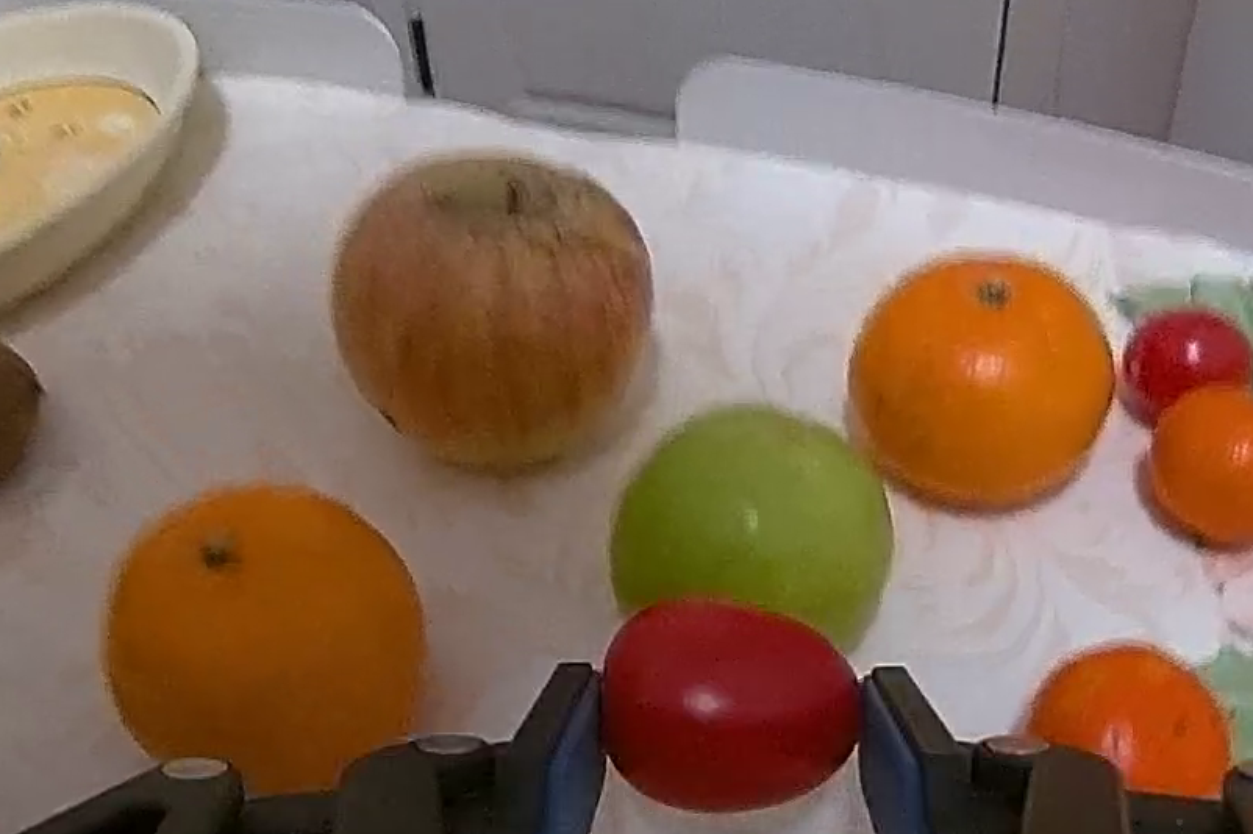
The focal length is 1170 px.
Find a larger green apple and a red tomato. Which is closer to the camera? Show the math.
Larger green apple: at (755, 505), depth ≈ 20.6 cm
Red tomato: at (728, 709), depth ≈ 13.1 cm
Compare the depths: 13.1 < 20.6
Closer to the camera: red tomato
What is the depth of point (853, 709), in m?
0.136
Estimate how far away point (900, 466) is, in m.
0.256
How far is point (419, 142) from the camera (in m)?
0.372
